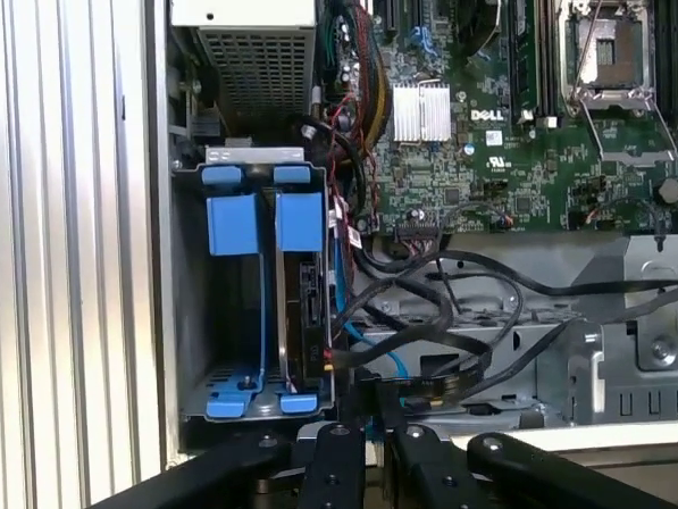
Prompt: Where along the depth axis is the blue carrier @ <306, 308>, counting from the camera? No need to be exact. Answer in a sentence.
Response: From the lens, the blue carrier @ <306, 308> is about 208mm away.

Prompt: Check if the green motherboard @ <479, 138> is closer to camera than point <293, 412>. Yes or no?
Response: No.

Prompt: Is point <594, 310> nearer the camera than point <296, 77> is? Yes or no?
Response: No.

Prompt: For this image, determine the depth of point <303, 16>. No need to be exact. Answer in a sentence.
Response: The camera is separated from point <303, 16> by 198mm.

